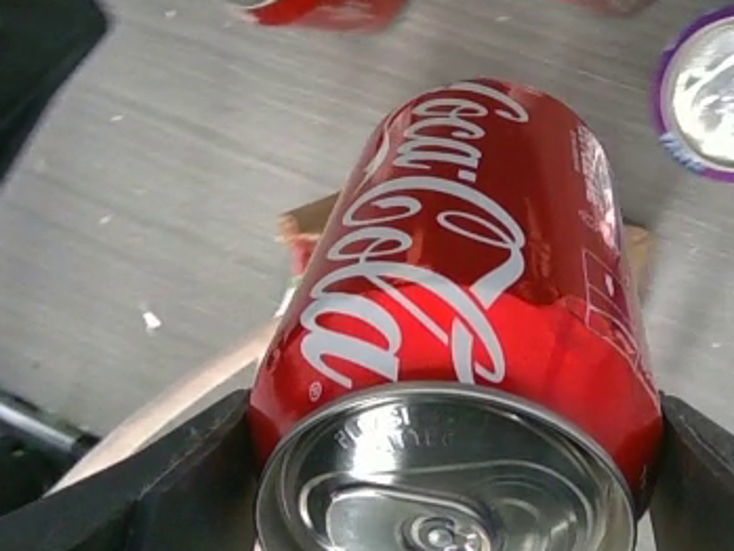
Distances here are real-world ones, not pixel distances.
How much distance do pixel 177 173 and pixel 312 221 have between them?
21.6cm

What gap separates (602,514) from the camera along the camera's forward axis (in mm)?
105

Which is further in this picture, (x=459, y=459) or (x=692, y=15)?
(x=692, y=15)

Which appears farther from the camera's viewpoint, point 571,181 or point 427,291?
point 571,181

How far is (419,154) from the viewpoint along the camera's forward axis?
0.154 m

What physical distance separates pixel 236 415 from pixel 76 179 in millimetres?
457

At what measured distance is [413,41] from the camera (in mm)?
442

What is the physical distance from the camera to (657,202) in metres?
0.408

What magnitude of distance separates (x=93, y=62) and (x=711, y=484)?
1.630ft

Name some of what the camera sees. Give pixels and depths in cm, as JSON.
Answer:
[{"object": "red Coca-Cola can", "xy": [457, 322], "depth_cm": 11.2}]

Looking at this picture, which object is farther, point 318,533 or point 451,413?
point 451,413

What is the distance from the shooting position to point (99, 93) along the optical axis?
20.80 inches

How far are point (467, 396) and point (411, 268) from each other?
23mm

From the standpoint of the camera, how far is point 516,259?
0.123 meters

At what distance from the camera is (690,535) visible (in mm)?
110

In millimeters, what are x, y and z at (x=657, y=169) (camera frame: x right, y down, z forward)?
(146, -54, 405)

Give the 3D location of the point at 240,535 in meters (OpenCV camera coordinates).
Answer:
(-0.019, 0.039, 0.125)

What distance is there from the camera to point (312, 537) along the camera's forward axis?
3.25 inches
